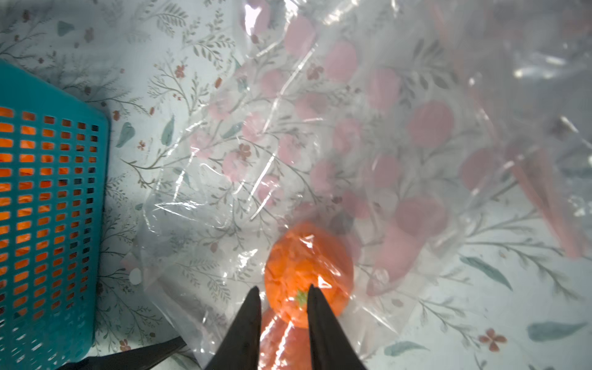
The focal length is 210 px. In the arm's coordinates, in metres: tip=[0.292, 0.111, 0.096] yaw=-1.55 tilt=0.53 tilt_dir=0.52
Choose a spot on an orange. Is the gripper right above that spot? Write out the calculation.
Orange: pixel (307, 269)
Spot straight below the gripper: (307, 260)
Error right in the picture: about 0.000 m
Error up in the picture: about -0.005 m
Picture right, in the arm's axes = (cos(yaw), sin(yaw)) = (cos(-1.55), sin(-1.55)) = (0.021, -1.000)
Picture up, in the arm's axes = (-sin(yaw), cos(yaw)) = (1.000, 0.021)
Move = error right * picture right + error up * picture up = 0.000 * (0.021, -1.000) + (-0.005) * (1.000, 0.021) = (-0.005, 0.000) m
New position = tip + move = (0.292, 0.111) + (-0.005, 0.000) = (0.287, 0.111) m
Distance to move = sqrt((-0.005)^2 + 0.000^2) = 0.005 m
Lined up (within 0.02 m)? 0.005 < 0.02, so yes
